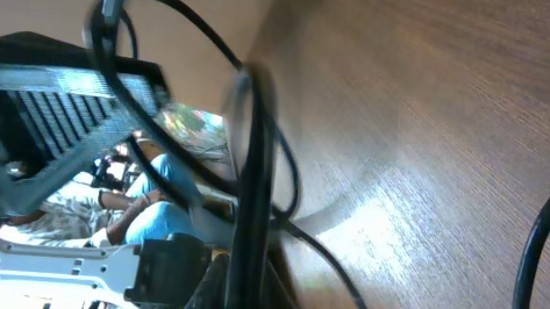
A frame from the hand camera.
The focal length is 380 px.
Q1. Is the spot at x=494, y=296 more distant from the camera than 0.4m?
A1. No

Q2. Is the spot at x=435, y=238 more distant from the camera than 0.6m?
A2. No

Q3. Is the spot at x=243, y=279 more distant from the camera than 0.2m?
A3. No

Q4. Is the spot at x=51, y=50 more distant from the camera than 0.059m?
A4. Yes

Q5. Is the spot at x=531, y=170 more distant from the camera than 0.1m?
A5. Yes

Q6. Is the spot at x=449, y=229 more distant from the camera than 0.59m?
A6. No

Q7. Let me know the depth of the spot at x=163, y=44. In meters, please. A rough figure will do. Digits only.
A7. 0.81

